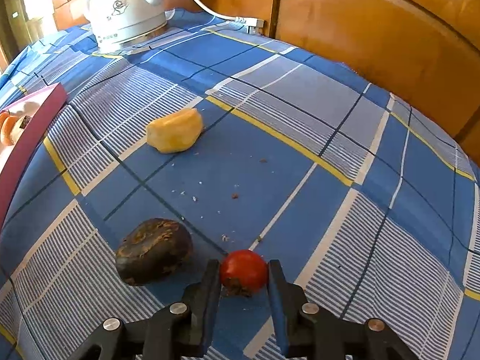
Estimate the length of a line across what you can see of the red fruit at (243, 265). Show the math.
Actual size ~ 2.5 cm
Edges: (243, 249), (243, 295)
Size in pixels = 295 - 249 = 46 px
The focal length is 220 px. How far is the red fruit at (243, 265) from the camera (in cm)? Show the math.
Distance = focal length * actual size / size in pixels = 220 * 2.5 / 46 = 12.0 cm
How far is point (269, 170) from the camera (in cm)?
17.3
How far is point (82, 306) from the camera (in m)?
0.112
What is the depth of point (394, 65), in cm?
23.4
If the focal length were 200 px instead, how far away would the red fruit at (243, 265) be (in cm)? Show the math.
Distance = focal length * actual size / size in pixels = 200 * 2.5 / 46 = 10.9 cm
